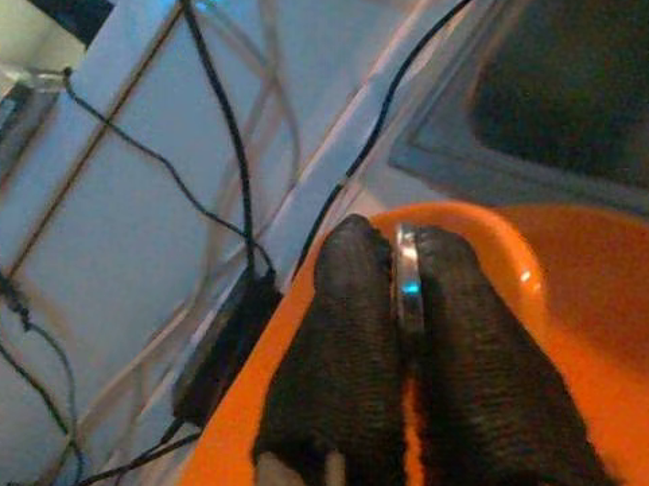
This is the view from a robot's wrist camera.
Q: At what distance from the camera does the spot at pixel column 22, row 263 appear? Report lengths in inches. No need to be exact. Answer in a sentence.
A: In camera coordinates, the spot at pixel column 22, row 263 has a depth of 18 in.
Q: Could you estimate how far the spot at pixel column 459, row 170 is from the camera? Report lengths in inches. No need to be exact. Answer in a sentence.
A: In camera coordinates, the spot at pixel column 459, row 170 has a depth of 13 in.
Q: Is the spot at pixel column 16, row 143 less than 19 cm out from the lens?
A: No.
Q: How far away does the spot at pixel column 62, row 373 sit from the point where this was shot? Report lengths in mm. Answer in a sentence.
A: Relative to the camera, the spot at pixel column 62, row 373 sits at a depth of 510 mm.
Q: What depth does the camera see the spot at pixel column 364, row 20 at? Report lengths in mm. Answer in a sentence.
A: In camera coordinates, the spot at pixel column 364, row 20 has a depth of 458 mm.
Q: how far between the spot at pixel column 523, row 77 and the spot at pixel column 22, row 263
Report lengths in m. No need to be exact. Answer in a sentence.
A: From the spot at pixel column 523, row 77 to the spot at pixel column 22, row 263 it is 0.43 m.
